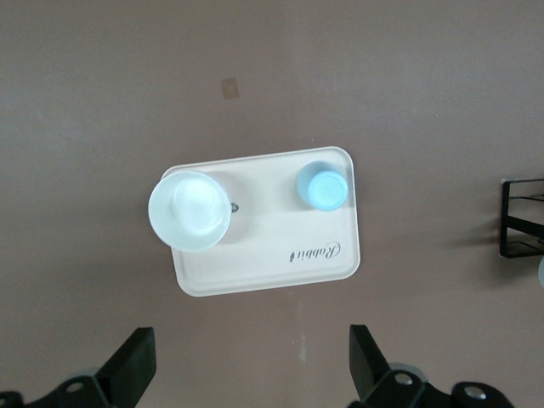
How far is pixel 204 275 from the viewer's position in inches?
21.98

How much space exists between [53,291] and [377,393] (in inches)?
24.63

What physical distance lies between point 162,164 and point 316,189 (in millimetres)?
254

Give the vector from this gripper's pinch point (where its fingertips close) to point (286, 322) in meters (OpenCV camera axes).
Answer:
(0.030, 0.140, 0.414)

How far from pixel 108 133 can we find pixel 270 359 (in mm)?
473

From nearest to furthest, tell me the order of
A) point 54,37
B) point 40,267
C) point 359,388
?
point 359,388, point 54,37, point 40,267

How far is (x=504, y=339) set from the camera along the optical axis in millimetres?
591

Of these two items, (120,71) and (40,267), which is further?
(40,267)

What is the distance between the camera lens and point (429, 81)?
50.7 cm

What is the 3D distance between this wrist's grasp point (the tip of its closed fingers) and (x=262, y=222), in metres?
0.381

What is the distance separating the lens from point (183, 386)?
0.598 metres

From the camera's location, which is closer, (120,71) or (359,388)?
(359,388)

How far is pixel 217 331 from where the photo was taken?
0.579m

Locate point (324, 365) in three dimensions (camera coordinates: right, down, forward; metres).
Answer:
(0.090, 0.286, 0.595)

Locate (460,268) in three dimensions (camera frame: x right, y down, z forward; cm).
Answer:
(32.1, 10.4, 56.5)

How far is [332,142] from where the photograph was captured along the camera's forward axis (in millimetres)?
523

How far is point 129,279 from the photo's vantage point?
1.833 ft

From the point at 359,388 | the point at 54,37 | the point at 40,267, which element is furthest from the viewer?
the point at 40,267

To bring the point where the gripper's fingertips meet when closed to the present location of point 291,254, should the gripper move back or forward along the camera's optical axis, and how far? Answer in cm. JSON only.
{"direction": "forward", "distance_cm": 39.0}

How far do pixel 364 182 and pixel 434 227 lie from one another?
0.476 ft

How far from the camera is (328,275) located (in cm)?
56.1

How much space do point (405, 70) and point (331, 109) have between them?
0.127 m

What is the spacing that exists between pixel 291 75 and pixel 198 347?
48.6cm

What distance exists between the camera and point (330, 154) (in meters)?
0.524

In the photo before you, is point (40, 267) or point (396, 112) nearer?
point (396, 112)

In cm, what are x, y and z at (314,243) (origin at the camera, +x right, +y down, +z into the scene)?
(6.6, 6.0, 55.1)

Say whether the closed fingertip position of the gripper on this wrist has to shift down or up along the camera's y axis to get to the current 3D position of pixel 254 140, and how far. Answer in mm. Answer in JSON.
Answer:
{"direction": "up", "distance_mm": 168}
